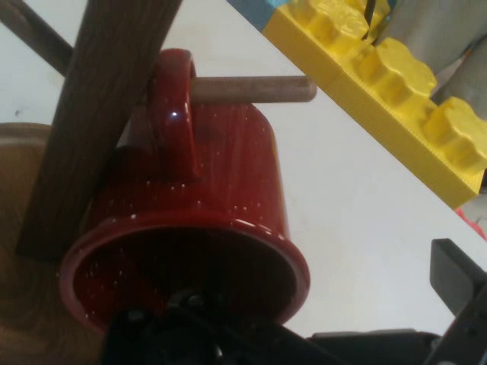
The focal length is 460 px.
Would the handle survive a crop that discards the right half of the image?
Yes
To move the handle closer to the middle of the picture, which way would it have to go, left or right?
Right
